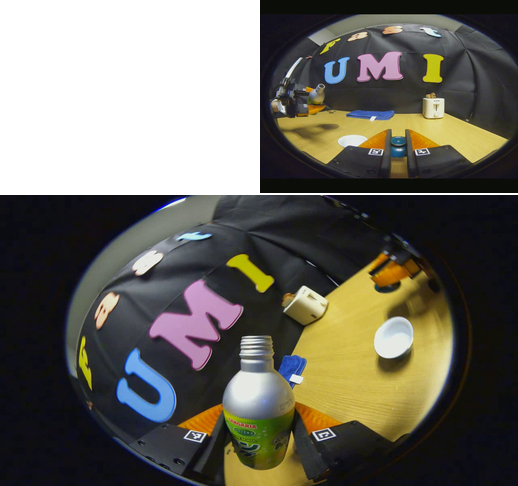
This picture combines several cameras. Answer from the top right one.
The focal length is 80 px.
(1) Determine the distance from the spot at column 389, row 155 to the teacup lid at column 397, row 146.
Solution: 1.2 in
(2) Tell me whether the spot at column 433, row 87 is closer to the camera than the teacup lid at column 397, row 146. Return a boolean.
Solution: false
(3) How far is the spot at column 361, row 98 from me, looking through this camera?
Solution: 25.2 in
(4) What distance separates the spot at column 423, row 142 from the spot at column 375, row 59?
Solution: 24.7 in
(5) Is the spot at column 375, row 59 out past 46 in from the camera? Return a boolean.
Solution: false
